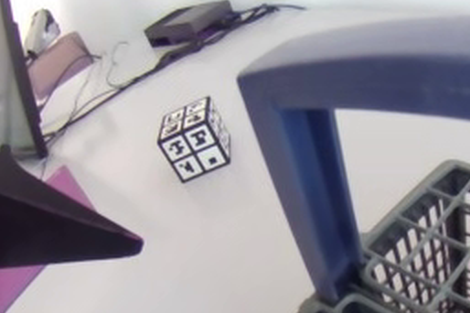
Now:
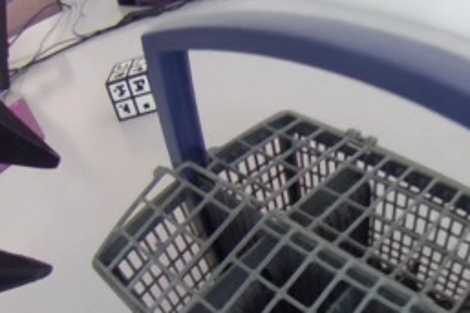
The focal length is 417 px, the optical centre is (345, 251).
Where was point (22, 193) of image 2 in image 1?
[81, 283]
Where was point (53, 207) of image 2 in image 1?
[123, 302]
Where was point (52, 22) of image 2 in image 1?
[83, 77]
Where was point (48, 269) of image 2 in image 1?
out of view
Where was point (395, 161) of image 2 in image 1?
out of view
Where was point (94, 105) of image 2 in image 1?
[149, 164]
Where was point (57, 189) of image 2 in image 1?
[123, 277]
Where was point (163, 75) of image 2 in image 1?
[299, 175]
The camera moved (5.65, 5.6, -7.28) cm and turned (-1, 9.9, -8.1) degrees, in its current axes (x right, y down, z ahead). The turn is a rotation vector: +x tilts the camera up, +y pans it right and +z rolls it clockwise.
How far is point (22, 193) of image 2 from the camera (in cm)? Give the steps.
Match in image 1: (81, 283)
Lens distortion: too large to triangulate
Depth by eye ~ 39.5 cm
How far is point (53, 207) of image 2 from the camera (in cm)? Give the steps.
Match in image 1: (123, 302)
Lens distortion: too large to triangulate
Depth by eye ~ 37.5 cm
